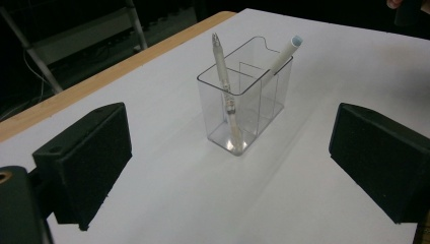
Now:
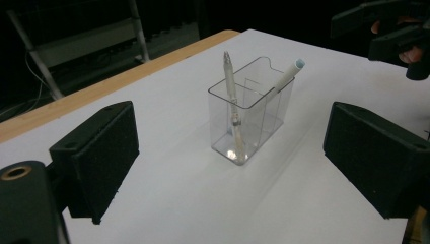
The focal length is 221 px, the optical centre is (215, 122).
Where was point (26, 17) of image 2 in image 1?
[19, 14]
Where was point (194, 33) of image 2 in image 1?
[191, 17]
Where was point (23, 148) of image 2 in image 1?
[16, 151]
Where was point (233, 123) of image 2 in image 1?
[228, 111]
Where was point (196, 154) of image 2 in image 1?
[191, 146]
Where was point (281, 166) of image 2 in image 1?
[282, 153]
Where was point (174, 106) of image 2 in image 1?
[168, 96]
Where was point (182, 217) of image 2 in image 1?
[178, 214]
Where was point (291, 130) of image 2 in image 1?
[292, 114]
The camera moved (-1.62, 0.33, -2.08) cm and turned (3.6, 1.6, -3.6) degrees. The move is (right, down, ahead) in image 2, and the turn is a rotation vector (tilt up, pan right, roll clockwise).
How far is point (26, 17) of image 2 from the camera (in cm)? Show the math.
Same point in image 1: (19, 14)
Lens distortion: small
Without the rotation = (19, 14) rotated by (-3.6, -1.6, 3.6) degrees = (21, 16)
Parallax in x = 21 - 26 = -5 px, too small to triangulate
Depth ≈ 143.9 cm
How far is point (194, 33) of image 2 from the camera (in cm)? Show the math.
Same point in image 1: (191, 17)
Lens distortion: small
Without the rotation = (191, 17) rotated by (-3.6, -1.6, 3.6) degrees = (192, 32)
Parallax in x = 192 - 194 = -2 px, too small to triangulate
Depth ≈ 259.8 cm
